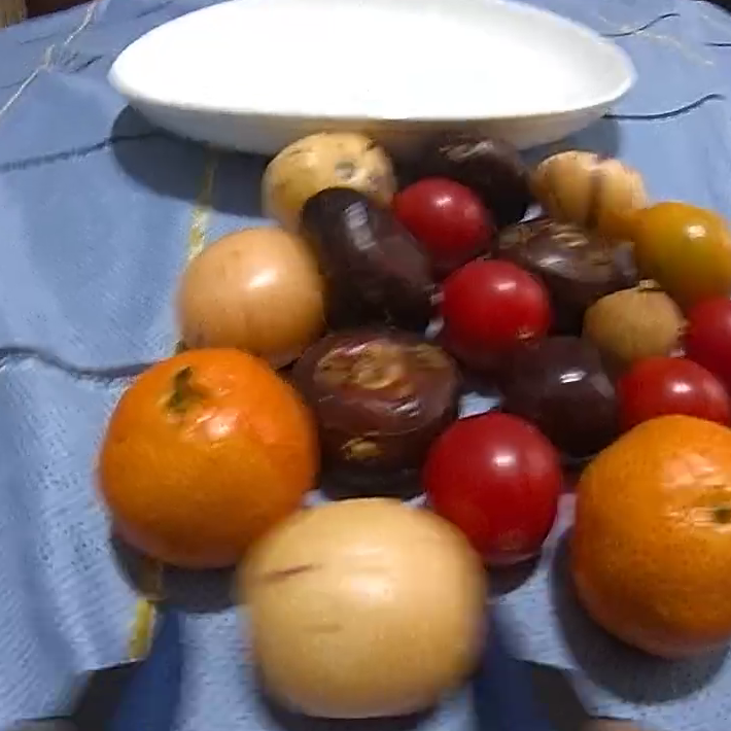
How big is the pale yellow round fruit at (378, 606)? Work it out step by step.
Actual size ~ 4.1 cm
Opposite edges: (250, 628), (485, 589)
Size in pixels = sqrt((485 - 250)**2 + (628 - 589)**2) = 238 px
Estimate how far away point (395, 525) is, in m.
0.107
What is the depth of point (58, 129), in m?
0.298
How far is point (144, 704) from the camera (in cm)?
9.0
